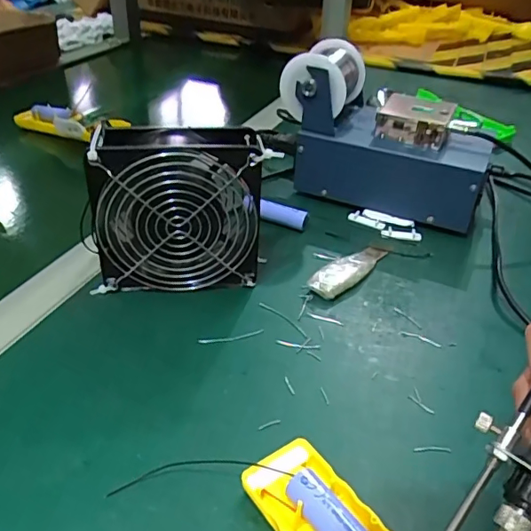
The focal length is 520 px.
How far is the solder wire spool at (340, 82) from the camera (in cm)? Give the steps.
Opposite edges: (279, 79), (365, 79)
Real span ~ 8.6 cm
Span in the image = 365 - 279 = 86 px
Distance = focal length * real span / span in the image = 520 * 8.6 / 86 = 52.0 cm
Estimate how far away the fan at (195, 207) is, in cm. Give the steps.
Opposite edges: (84, 157), (282, 155)
Real span ~ 15.0 cm
Span in the image = sqrt((282 - 84)**2 + (157 - 155)**2) = 198 px
Distance = focal length * real span / span in the image = 520 * 15.0 / 198 = 39.4 cm
